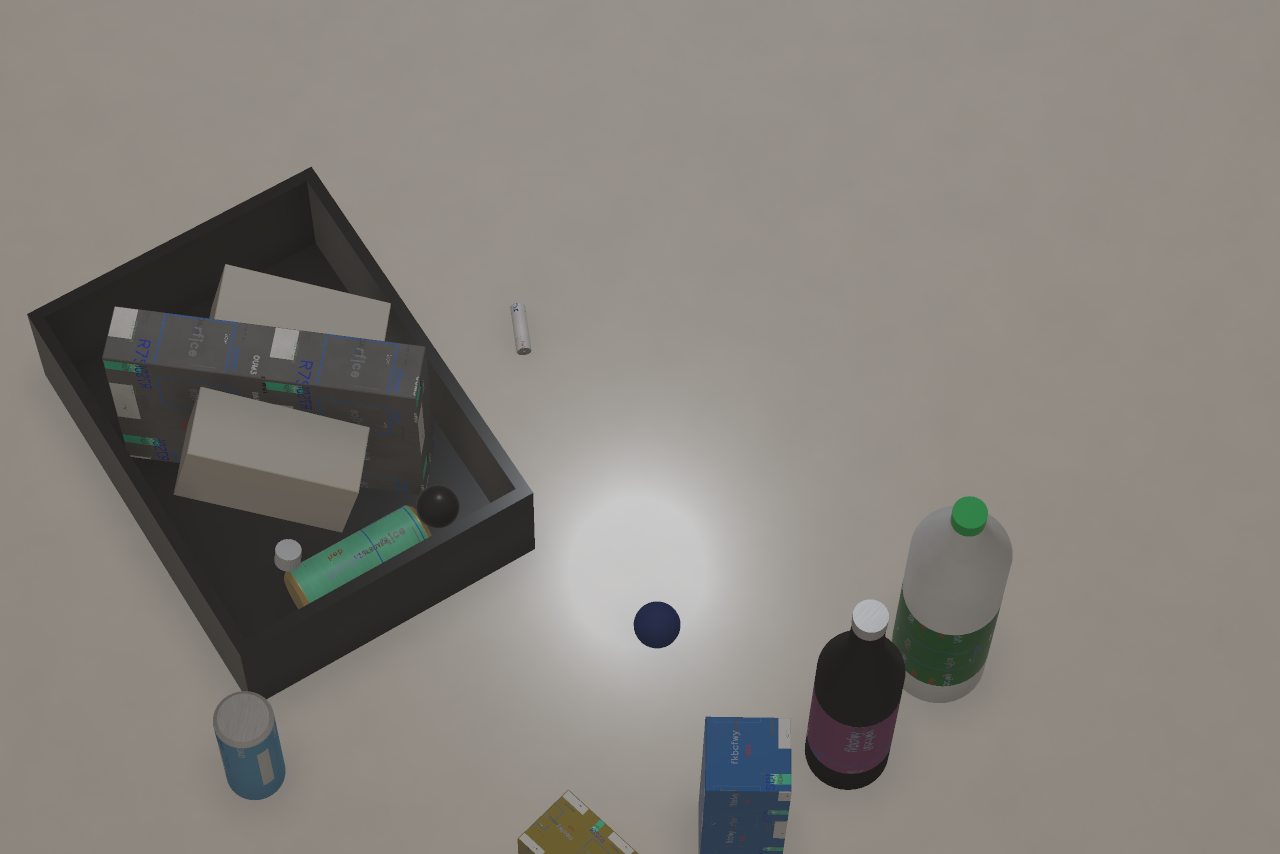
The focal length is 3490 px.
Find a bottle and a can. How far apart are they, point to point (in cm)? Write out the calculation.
Bottle: at (951, 600), depth ≈ 296.8 cm
Can: at (249, 745), depth ≈ 300.2 cm
Gap across the image ≈ 61.4 cm
Depth gap = 300.2 − 296.8 = 3.4 cm
Total distance = √(gap across the image² + depth gap²) = √(61.4² + 3.4²) = 61.5 cm
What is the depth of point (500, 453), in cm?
314.4
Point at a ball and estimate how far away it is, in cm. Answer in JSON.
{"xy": [437, 506], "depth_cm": 316.2}
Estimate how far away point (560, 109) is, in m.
3.45
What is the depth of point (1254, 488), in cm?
327.2
